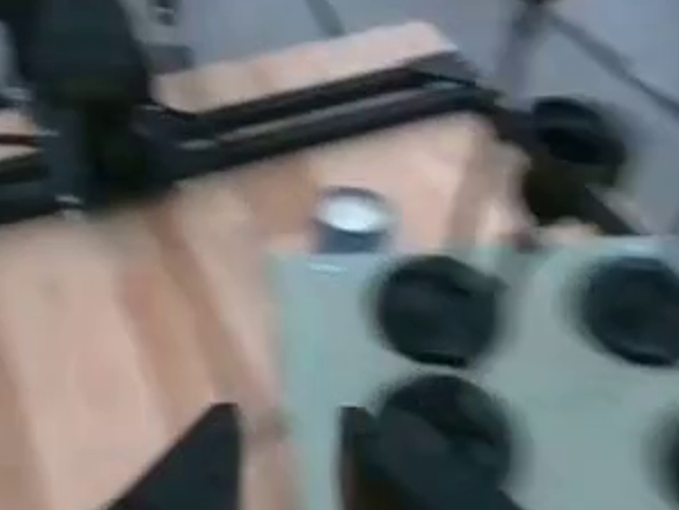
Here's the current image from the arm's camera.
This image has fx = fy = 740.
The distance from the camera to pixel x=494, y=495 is 7.7 cm.
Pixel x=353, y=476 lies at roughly 9.3 cm from the camera.
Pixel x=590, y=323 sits 38.5 cm from the camera.
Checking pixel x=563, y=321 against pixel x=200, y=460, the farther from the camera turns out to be pixel x=563, y=321.
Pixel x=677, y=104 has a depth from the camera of 254.7 cm.
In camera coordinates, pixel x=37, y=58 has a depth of 58.0 cm.
